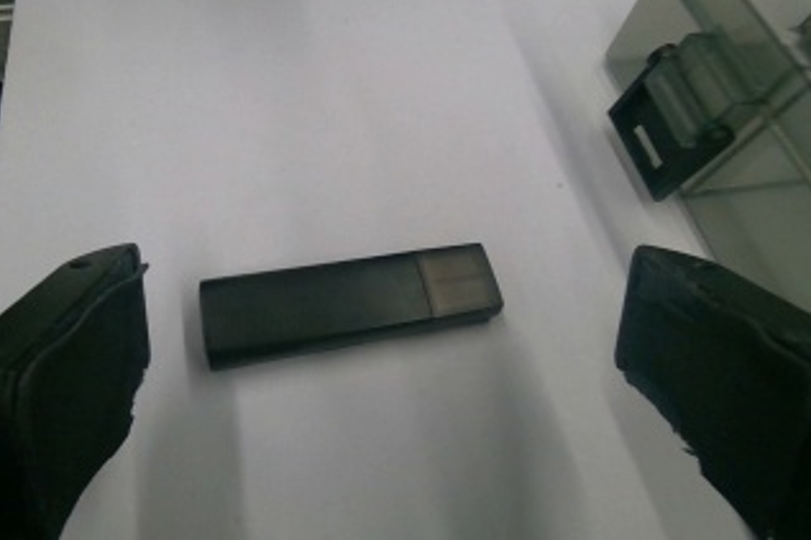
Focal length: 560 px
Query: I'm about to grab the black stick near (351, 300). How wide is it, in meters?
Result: Approximately 0.017 m.
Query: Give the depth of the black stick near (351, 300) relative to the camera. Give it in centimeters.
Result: I'd say 11.3 cm.
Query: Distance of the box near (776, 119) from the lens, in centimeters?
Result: That's 10.6 cm.
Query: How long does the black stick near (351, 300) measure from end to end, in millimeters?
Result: Around 61 mm long.
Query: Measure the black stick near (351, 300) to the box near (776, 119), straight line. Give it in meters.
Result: Estimated: 0.089 m.
